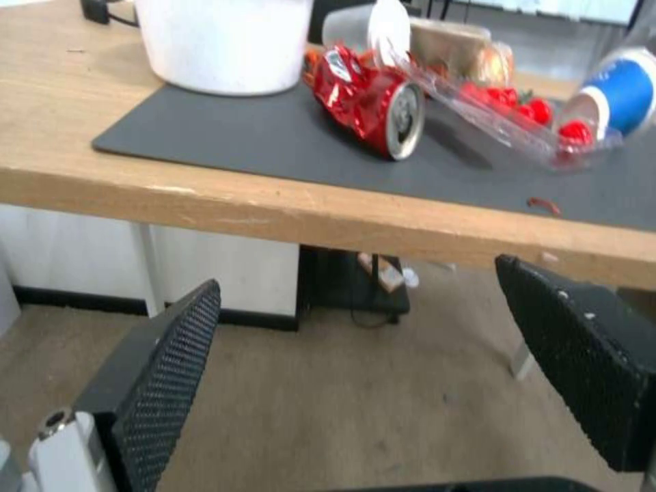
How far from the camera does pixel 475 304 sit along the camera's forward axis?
140.5cm

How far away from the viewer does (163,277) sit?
3.496ft

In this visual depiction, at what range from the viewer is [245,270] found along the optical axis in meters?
1.059

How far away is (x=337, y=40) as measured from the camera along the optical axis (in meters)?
0.566

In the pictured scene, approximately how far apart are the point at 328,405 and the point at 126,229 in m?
0.723

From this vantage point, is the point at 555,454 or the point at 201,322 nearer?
the point at 201,322

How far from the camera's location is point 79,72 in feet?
1.178

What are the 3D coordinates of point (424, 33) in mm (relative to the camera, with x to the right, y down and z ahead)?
(149, -261, 523)

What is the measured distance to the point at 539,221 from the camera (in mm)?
266

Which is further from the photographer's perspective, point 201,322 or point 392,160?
point 392,160

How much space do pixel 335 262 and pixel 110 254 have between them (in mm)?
770

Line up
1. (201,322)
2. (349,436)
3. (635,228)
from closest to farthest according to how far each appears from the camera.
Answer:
(201,322), (635,228), (349,436)

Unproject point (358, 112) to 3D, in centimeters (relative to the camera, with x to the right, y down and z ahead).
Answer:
(2.7, -9.8, 30.9)

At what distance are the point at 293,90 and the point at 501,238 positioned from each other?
281 millimetres

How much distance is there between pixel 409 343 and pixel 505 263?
1138 millimetres

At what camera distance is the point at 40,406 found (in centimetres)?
87.7

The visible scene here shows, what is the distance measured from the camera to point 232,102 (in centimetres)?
35.8

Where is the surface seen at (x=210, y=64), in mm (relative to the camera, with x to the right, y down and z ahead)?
(-125, -148, 346)

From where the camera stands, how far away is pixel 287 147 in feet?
0.973

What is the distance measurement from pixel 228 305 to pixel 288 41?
0.870 metres

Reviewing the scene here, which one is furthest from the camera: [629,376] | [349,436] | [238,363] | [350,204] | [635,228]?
[238,363]

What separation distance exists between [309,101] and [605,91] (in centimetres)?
34.5
